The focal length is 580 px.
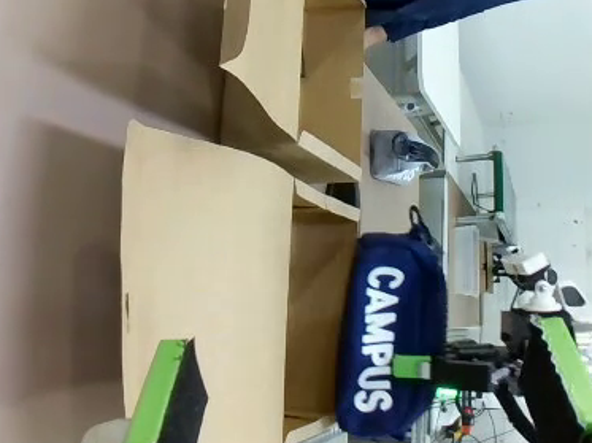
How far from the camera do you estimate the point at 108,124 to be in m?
0.42

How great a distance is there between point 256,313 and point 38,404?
0.588 ft

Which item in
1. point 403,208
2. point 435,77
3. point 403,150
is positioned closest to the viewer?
point 403,150

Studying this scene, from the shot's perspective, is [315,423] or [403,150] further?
[403,150]

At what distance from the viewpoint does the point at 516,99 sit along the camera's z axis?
3615 millimetres

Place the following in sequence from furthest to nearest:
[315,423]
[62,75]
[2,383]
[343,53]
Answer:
[343,53]
[315,423]
[62,75]
[2,383]

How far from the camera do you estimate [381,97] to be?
1.04 meters

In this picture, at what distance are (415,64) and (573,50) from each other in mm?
2189

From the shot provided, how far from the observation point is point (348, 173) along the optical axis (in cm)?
63.1

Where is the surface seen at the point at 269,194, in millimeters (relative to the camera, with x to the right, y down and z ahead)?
(-22, -22, 468)

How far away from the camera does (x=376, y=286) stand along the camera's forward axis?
562mm

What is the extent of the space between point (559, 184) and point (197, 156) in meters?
3.75

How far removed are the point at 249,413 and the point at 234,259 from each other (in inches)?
4.71

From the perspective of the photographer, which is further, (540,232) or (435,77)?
(540,232)

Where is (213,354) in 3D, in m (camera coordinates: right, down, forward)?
(-0.057, 0.092, 0.389)

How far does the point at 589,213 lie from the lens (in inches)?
138.11

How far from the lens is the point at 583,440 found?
0.309 feet

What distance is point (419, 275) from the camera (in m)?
0.57

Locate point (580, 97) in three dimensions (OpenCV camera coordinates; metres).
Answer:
(1.883, -0.815, 3.446)

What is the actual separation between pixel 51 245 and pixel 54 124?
82 millimetres

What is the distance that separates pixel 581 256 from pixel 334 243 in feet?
11.07

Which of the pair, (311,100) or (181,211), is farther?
(311,100)

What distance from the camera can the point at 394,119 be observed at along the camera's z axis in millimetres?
1113
